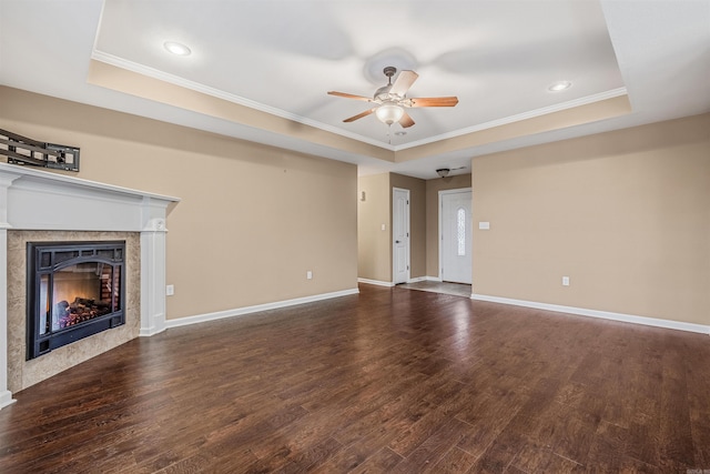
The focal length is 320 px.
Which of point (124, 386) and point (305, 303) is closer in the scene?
point (124, 386)

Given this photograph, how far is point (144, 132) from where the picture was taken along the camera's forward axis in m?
3.60

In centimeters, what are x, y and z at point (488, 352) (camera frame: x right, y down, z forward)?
(125, 108, 298)

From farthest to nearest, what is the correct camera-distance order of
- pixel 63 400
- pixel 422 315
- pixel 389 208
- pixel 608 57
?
1. pixel 389 208
2. pixel 422 315
3. pixel 608 57
4. pixel 63 400

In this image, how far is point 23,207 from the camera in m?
2.21

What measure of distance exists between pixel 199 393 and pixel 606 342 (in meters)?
3.80

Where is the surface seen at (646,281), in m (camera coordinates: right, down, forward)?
(3.59, 0.55, 3.92)

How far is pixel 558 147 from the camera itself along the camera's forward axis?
15.0ft

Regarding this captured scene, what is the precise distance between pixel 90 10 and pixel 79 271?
205 centimetres

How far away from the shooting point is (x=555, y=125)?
405 centimetres

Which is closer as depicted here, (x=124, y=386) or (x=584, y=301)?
(x=124, y=386)

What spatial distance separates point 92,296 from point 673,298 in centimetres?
623

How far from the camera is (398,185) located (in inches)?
272

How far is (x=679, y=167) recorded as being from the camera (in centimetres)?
372

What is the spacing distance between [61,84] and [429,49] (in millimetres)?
3314

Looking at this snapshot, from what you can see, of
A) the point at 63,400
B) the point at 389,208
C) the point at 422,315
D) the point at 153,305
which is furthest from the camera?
the point at 389,208

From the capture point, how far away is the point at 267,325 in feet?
12.6

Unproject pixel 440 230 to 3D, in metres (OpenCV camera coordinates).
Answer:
(2.00, -0.15, 7.39)

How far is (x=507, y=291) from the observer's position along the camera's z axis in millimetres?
5074

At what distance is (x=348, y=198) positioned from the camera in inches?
230

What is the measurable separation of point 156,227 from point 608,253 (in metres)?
5.57

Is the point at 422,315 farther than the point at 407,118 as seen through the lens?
Yes

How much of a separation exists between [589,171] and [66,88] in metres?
6.01
